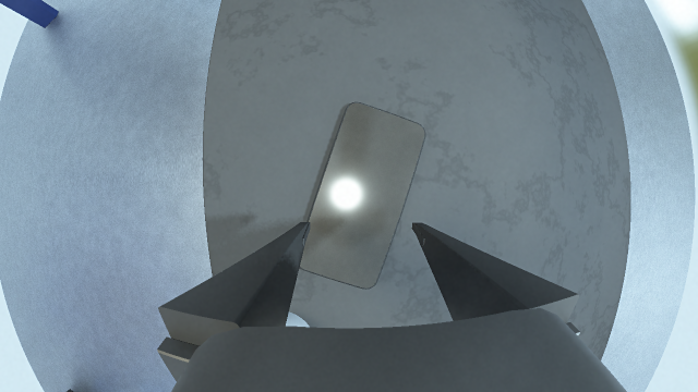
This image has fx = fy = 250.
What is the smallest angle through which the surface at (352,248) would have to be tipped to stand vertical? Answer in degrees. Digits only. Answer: 90
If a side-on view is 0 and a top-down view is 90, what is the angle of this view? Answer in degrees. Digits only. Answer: 88
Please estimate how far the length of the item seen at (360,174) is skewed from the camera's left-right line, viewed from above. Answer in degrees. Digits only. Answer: 71
